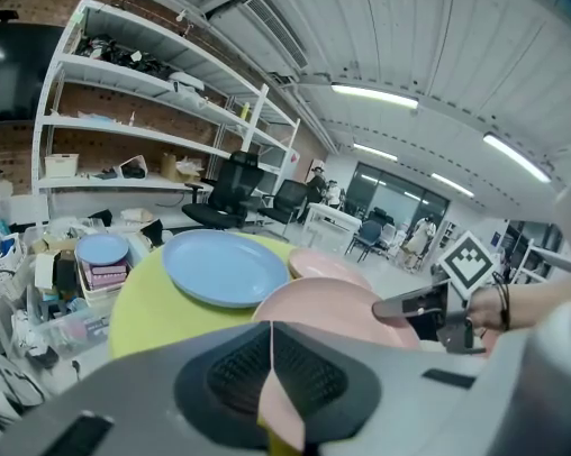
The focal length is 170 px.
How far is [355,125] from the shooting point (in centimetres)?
380.6

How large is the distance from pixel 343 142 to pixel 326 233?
4504 millimetres

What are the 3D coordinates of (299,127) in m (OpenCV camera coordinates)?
(0.373, -2.486, 3.895)

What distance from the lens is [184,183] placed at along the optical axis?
4.541 feet

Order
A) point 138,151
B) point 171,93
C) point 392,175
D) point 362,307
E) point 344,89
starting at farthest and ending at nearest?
point 392,175 > point 344,89 > point 138,151 > point 171,93 > point 362,307

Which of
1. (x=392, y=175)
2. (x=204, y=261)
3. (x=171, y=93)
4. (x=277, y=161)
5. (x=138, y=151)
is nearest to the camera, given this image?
(x=204, y=261)

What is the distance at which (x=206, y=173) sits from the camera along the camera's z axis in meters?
2.261

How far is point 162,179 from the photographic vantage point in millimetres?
1394

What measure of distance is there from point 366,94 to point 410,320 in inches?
109.61

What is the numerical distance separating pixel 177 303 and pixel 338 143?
20.632ft

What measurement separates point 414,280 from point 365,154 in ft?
13.079

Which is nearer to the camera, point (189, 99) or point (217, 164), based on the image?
point (189, 99)

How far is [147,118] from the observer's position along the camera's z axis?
1340mm

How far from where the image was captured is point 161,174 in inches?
59.12

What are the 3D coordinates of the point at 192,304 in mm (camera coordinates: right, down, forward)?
(-134, 111, 210)

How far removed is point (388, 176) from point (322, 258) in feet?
18.569

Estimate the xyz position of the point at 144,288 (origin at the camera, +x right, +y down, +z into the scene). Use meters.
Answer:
(-0.209, 0.088, 0.195)

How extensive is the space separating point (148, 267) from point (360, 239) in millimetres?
3475

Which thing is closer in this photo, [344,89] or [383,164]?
[344,89]

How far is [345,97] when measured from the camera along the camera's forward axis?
9.100 feet

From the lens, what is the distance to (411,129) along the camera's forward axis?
9.241 ft

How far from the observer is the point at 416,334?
0.195 metres

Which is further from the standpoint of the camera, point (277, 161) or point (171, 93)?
point (277, 161)
